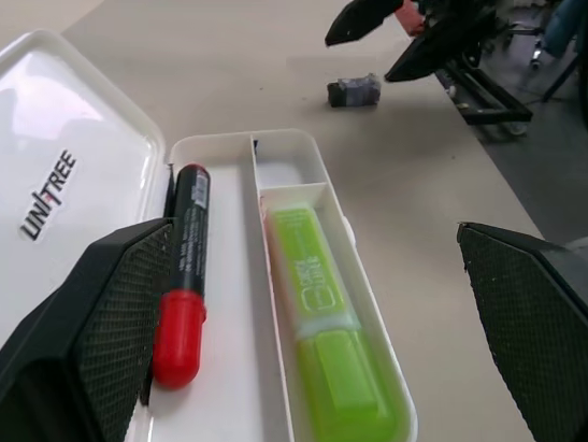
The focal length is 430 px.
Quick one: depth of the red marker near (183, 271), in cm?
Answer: Approximately 17.5 centimeters
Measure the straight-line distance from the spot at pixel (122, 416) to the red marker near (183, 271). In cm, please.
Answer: Approximately 10.5 centimeters
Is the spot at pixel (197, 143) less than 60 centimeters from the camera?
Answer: Yes
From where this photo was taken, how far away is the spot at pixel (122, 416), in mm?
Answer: Approximately 71 millimeters
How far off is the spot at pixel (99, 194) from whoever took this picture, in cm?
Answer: Approximately 19.2 centimeters
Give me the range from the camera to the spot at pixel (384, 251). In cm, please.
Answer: Approximately 21.5 centimeters
